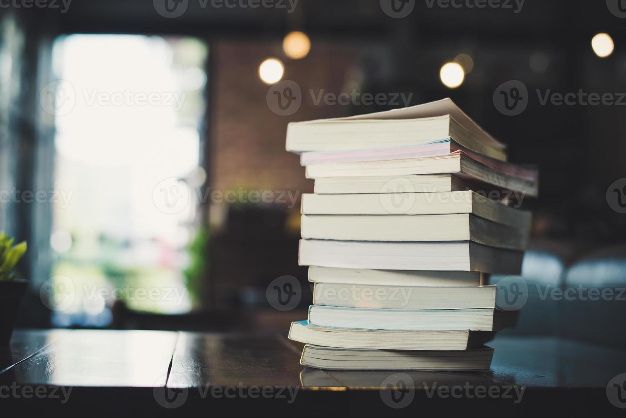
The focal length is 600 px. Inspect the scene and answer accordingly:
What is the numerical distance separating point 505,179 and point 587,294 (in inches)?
23.9

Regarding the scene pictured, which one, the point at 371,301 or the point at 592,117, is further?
the point at 592,117

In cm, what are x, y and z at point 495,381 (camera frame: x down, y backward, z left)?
(21, -71, -22)

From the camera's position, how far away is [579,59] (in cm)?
606

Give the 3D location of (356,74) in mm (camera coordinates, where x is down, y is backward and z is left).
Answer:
(-1393, -6164, -445)

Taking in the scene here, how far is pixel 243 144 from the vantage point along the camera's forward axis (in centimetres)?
622

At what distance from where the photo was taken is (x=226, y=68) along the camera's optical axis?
6.23 meters

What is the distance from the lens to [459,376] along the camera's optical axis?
2.44 ft

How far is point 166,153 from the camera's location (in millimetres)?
6219

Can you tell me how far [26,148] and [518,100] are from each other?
4599 millimetres

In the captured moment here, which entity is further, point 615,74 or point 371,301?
point 615,74

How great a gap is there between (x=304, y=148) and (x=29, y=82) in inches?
206

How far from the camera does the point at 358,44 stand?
632 cm

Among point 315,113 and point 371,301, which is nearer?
point 371,301

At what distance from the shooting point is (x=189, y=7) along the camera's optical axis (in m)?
5.98

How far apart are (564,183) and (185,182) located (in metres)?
3.75

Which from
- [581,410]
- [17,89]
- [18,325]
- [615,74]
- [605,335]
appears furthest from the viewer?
[615,74]

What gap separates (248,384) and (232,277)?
5.12 metres

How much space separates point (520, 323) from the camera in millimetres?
1696

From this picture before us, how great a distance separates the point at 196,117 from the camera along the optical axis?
6.23m

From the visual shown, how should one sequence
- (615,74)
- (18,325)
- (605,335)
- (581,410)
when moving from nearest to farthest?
(581,410) → (605,335) → (18,325) → (615,74)

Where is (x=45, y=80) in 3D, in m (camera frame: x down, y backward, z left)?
(-1.25, -5.79, 2.60)

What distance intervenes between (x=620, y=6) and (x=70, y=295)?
5499 millimetres
